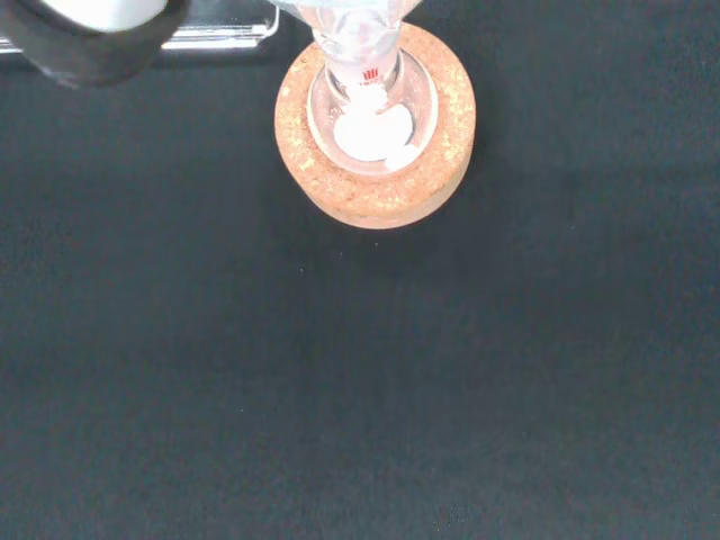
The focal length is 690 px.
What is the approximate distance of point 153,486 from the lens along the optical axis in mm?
287

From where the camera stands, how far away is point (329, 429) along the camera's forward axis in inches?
11.13

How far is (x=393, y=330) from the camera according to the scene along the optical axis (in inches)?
11.26

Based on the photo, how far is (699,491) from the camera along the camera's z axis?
0.265 m

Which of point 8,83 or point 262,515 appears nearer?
point 262,515

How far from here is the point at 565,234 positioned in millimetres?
284

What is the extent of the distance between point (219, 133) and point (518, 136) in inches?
5.13

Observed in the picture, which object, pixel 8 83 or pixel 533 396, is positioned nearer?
pixel 533 396

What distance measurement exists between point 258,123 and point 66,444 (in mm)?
161

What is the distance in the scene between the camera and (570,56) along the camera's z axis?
295 millimetres

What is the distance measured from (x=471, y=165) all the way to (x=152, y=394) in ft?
0.547

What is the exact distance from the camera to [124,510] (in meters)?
0.287

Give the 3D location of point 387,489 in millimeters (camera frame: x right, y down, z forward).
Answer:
(10, 88, 277)

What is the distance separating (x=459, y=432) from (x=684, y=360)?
0.303ft

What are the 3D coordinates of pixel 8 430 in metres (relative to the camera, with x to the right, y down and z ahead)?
(-0.152, 0.069, 0.298)

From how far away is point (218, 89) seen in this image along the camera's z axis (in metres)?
0.310
